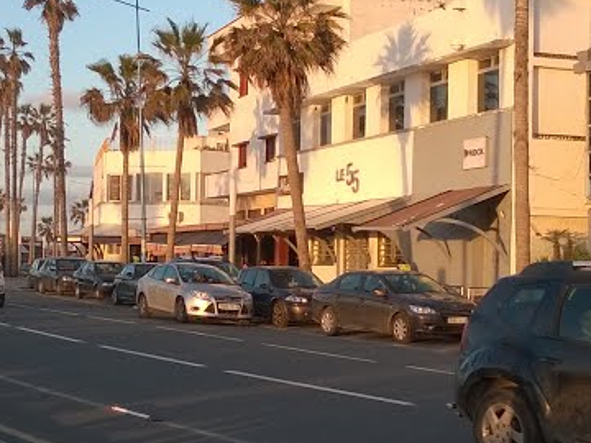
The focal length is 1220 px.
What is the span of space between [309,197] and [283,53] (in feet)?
33.5

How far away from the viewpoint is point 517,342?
9.66 metres

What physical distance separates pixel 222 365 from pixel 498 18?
18217mm

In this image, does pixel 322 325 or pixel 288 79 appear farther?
pixel 288 79

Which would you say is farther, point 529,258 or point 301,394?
point 529,258

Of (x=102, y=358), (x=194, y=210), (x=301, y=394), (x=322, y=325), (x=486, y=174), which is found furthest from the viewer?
(x=194, y=210)

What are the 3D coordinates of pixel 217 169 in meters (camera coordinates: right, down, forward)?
(-4.35, -2.89, 67.97)

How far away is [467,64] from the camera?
120 ft

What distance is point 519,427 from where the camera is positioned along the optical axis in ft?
31.6

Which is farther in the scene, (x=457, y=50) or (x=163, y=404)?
(x=457, y=50)

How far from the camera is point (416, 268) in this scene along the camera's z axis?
122ft

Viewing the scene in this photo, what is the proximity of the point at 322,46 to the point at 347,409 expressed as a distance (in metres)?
25.5

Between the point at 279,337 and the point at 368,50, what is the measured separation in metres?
18.4

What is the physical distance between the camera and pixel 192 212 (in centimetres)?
7602

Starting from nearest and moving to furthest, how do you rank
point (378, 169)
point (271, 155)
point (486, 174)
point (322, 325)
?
point (322, 325), point (486, 174), point (378, 169), point (271, 155)

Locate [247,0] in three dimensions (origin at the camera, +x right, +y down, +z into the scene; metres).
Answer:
(-1.56, -7.11, 39.19)

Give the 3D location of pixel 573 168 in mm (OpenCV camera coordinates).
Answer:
(7672, -1471, 33643)

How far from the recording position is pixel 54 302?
4133cm

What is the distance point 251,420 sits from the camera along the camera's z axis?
13.0 m

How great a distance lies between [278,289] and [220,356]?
31.8 ft

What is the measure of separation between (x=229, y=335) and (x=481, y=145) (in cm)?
1142

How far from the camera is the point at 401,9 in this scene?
48543mm

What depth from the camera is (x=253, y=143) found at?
177 feet
